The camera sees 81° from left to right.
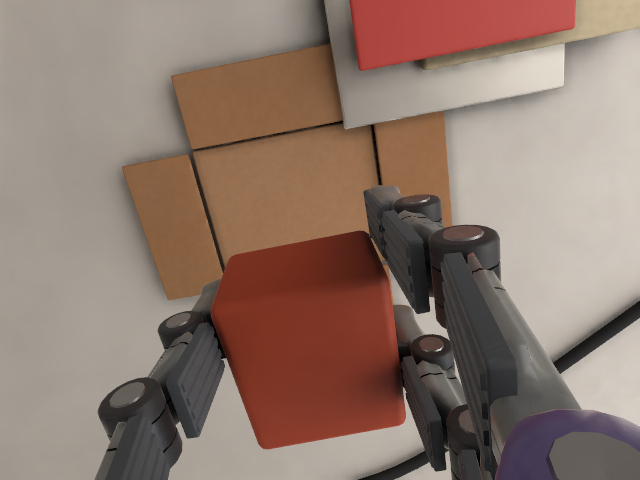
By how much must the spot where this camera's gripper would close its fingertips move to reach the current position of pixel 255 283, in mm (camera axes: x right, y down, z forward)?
(-17, -11, -16)

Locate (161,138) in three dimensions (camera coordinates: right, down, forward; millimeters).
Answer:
(-113, -73, 268)

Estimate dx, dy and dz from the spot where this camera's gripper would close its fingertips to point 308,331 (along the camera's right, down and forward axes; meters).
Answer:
(0.001, 0.004, -0.020)

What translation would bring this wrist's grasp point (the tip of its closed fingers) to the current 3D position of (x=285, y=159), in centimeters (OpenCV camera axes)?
(-2.0, -8.4, 12.6)

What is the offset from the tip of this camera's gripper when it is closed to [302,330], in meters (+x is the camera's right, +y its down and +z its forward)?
(-0.001, 0.004, -0.020)

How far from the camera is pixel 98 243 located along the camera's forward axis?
292 mm

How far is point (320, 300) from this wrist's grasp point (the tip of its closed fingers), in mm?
26

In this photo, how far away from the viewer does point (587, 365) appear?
33.6cm

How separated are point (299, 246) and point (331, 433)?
73mm

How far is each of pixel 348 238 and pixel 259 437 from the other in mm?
84

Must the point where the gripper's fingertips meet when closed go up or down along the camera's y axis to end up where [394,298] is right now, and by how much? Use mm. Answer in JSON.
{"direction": "down", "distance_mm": 23}

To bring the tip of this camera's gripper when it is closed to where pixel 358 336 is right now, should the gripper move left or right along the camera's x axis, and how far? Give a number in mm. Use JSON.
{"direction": "right", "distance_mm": 18}

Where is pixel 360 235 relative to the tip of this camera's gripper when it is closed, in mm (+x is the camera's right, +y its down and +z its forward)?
(21, -28, 4)

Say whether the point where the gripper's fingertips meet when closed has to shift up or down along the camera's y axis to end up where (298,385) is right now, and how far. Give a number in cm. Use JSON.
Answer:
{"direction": "down", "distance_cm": 2.6}

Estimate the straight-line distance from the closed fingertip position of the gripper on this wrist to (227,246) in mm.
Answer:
162

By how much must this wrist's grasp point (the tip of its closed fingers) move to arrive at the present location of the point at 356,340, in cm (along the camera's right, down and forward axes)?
(1.8, 0.8, -1.7)

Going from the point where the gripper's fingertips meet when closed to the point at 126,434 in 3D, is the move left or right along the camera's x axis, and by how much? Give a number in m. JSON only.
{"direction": "left", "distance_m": 0.038}

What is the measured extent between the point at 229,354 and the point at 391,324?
0.183 ft

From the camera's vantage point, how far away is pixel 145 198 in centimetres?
27.3

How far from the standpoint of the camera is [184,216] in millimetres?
278
